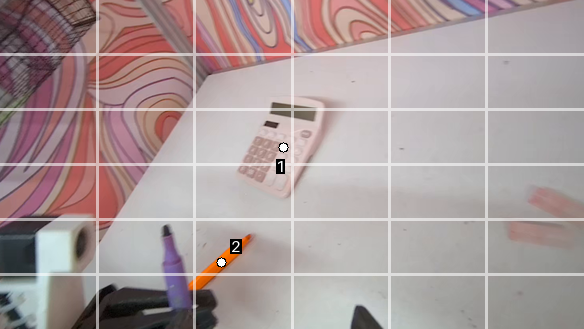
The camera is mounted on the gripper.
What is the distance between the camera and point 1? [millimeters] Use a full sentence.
From the viewpoint of this photo, point 1 is 410 mm away.

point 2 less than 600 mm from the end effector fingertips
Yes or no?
yes

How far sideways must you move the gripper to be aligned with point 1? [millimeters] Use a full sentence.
The left-right offset of point 1 with respect to the end effector is 29 mm to the right.

